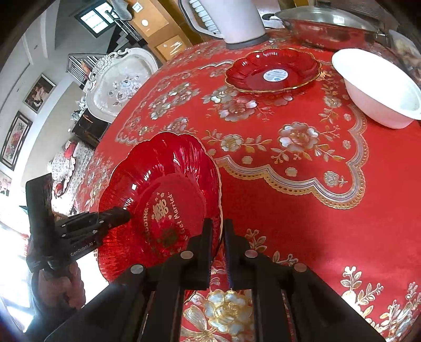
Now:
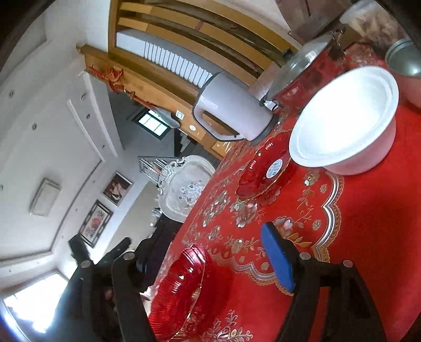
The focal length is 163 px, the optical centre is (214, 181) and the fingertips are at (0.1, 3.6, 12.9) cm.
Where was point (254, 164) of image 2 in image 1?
[248, 63]
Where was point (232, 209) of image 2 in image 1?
[208, 100]
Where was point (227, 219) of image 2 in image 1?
[201, 111]
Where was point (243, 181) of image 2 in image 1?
[234, 73]
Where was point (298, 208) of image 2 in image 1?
[321, 122]
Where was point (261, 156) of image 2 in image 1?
[259, 58]
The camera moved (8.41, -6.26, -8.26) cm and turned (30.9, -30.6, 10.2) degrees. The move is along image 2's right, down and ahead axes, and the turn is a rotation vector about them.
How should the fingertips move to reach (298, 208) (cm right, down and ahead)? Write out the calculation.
Same point in image 1: (321, 122)
Lens distortion: too large to triangulate
Depth: about 17.4 cm
Right of the camera: about 10.0 cm
Down from the camera: about 3.3 cm
From the fingertips = (right, down, depth) - fingertips = (10.0, 3.3, 17.4) - (0.1, 3.6, 12.9) = (9.9, -0.3, 4.5) cm
Would closing now pinch that exact spot? no
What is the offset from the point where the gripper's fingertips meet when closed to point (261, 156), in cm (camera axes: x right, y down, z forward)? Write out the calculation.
Same point in image 1: (259, 58)
Lens distortion: noticeable, but triangulation still works here
Corrected for the turn = (259, 58) rotated by (-30.9, 30.6, -10.2) degrees = (334, 136)
Shift in x = 334 - 261 = 73 px
Pixels from centre = 334 - 214 = 120 px
Depth = (focal length * move right - pixels from centre * move ahead) / shift = (163 * 8.41 - 120 * (-8.26)) / 73 = (1370.83 - (-991.2)) / 73 = 2362.03 / 73 = 32.4 cm
Right of the camera: about 9.7 cm
Down from the camera: about -5.2 cm
From the fingertips = (right, down, depth) - fingertips = (9.7, -5.2, 32.4) - (0.1, 3.6, 12.9) = (9.6, -8.8, 19.5) cm
Would closing now pinch that exact spot? no
